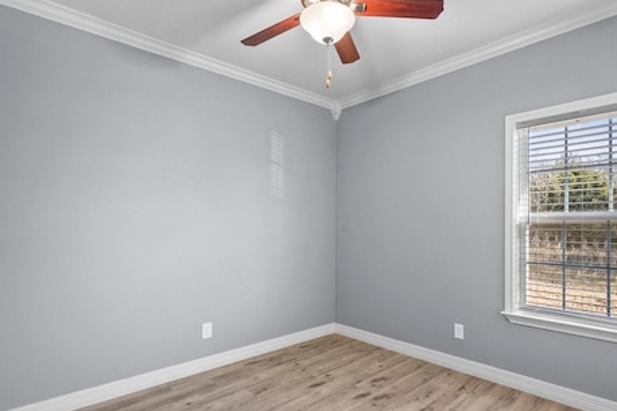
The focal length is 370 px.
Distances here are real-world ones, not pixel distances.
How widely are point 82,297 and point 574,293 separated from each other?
11.0 feet

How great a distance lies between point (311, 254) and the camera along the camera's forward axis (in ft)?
12.8

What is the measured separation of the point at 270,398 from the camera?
2.56 metres

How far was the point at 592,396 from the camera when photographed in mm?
2195

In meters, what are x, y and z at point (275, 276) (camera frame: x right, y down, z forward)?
(-0.31, 0.71, 3.61)

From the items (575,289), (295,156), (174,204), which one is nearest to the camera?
(575,289)

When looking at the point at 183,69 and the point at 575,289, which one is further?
the point at 183,69

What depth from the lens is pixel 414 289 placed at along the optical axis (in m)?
3.31

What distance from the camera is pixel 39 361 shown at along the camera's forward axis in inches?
94.4

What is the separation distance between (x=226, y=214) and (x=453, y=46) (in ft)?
7.50

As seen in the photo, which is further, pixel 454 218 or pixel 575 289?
pixel 454 218

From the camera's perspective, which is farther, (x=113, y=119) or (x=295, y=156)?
(x=295, y=156)

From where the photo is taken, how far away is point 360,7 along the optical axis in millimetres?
1942

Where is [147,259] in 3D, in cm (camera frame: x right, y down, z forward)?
(-120, 42, 286)

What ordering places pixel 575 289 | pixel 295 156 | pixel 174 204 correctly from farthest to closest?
pixel 295 156 > pixel 174 204 > pixel 575 289

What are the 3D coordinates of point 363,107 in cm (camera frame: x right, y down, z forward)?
(59, -101, 393)

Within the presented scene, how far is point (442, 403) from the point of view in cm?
240

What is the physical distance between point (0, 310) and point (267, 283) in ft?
6.24

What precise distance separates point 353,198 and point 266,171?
989mm

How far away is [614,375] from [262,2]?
3212mm

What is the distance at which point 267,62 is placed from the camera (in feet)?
10.8

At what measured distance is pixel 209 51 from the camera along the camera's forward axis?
3.13 meters

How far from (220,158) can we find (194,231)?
664 millimetres
